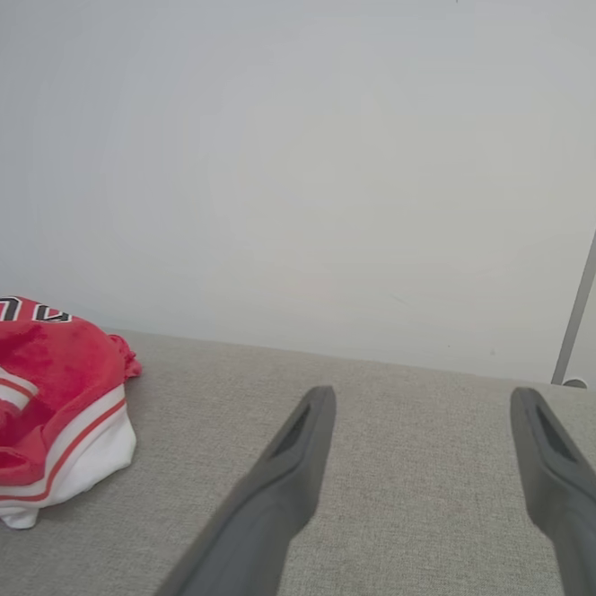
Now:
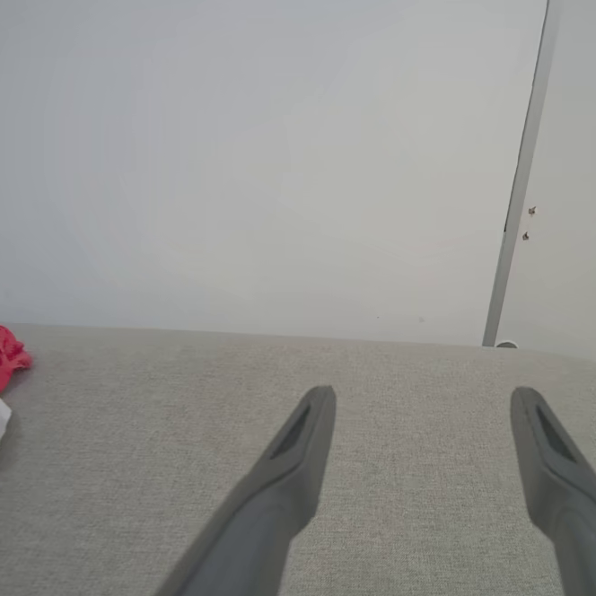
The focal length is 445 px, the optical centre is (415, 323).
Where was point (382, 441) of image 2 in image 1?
[465, 479]
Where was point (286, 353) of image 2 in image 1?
[368, 379]
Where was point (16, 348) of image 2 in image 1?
[129, 357]
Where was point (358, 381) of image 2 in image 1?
[438, 414]
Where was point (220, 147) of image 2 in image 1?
[315, 177]
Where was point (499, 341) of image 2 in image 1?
[567, 378]
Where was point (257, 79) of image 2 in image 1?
[355, 116]
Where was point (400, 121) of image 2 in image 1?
[488, 158]
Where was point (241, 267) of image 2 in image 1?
[323, 289]
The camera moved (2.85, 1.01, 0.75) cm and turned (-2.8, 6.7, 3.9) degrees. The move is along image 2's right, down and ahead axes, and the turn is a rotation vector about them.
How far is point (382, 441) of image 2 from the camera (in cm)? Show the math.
Same point in image 1: (465, 479)
Lens distortion: small
With the camera's turn undone = (465, 479) rotated by (2.8, -6.7, -3.9) degrees = (422, 452)
Shift in x = 422 − 382 = 40 px
Pixels from centre = 422 − 415 = 7 px
Depth = (focal length × move right − pixels from centre × move ahead) / shift = (445 × 2.85 − 7 × 0.75) / 40 = (1268.25 − 5.25) / 40 = 1263 / 40 = 31.6 cm
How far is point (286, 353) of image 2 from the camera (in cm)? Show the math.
Same point in image 1: (368, 379)
Lens distortion: small
With the camera's turn undone = (368, 379) rotated by (2.8, -6.7, -3.9) degrees = (318, 363)
Shift in x = 318 − 286 = 32 px
Pixels from centre = 318 − 415 = -97 px
Depth = (focal length × move right − pixels from centre × move ahead) / shift = (445 × 2.85 − (-97) × 0.75) / 32 = (1268.25 − (-72.75)) / 32 = 1341 / 32 = 41.9 cm
